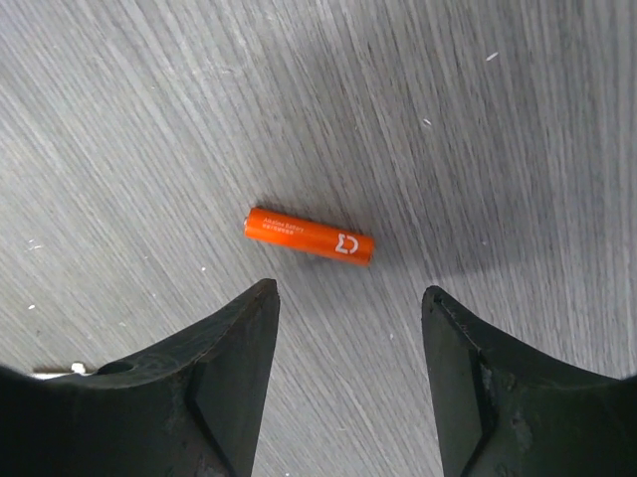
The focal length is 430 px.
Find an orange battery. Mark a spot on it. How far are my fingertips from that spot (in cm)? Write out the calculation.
Where the fingertips would meet: pixel (347, 288), depth ≈ 14.9 cm
Orange battery: pixel (271, 228), depth ≈ 14.1 cm
Forward = object depth - fingertip depth = 14.1 - 14.9 = -0.8 cm
Right of the fingertips ≈ -2.5 cm
Down from the fingertips ≈ -2.1 cm
Distance = sqrt(forward^2 + right^2 + down^2) = sqrt((-0.8)^2 + (-2.5)^2 + (-2.1)^2) = 3.4 cm
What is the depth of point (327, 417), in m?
0.204
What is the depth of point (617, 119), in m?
0.127
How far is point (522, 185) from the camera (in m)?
0.139
